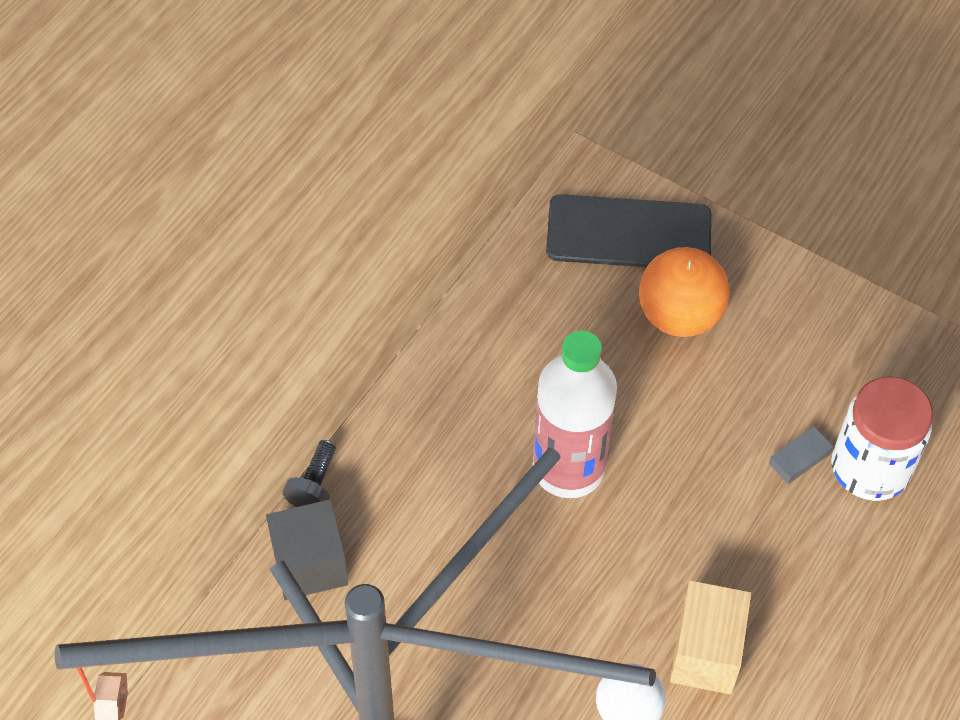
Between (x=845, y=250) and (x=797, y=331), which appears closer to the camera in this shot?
(x=797, y=331)

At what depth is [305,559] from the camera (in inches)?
57.06

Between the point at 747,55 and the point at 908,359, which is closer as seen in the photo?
the point at 908,359

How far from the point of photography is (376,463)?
1.556 metres

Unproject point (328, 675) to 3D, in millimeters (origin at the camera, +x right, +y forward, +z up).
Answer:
(-121, 1455, -252)

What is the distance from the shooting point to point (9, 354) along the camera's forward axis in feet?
7.681

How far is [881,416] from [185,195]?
1271 mm

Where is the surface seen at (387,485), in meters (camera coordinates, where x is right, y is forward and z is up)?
(-0.079, 1.545, -0.107)

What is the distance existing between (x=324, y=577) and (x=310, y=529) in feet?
0.138

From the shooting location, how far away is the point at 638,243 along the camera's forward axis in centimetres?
167.1

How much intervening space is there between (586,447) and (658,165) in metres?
1.111

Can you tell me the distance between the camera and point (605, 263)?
1.665 metres

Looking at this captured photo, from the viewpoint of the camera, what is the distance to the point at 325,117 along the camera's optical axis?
100.48 inches

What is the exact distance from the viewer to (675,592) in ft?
4.907

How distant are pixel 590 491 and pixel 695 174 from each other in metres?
1.051

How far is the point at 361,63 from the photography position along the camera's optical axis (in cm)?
260.5

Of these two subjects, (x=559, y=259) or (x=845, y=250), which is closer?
(x=559, y=259)
